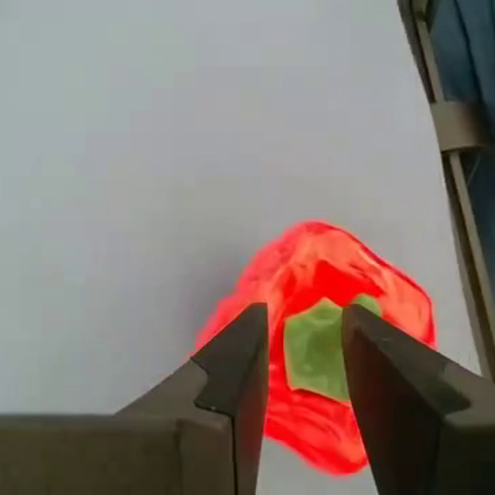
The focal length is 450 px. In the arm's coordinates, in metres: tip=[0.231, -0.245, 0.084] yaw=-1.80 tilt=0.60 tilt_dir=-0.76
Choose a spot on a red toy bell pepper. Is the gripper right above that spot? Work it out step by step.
Red toy bell pepper: at (323, 343)
Where the gripper would land: (285, 329)
Error right in the image ~ 0.009 m
Error up in the image ~ -0.003 m
Image right, in the arm's axes = (cos(yaw), sin(yaw)) = (cos(-1.80), sin(-1.80)) = (-0.227, -0.974)
Image up, in the arm's axes = (-sin(yaw), cos(yaw)) = (0.974, -0.227)
Move = error right * image right + error up * image up = 0.009 * (-0.227, -0.974) + (-0.003) * (0.974, -0.227) = (-0.005, -0.008) m
Target = tip + move = (0.231, -0.245) + (-0.005, -0.008) = (0.226, -0.253) m
Length of the move = sqrt((-0.005)**2 + (-0.008)**2) = 0.009 m
Lined up (within 0.02 m)? 0.009 < 0.02, so yes
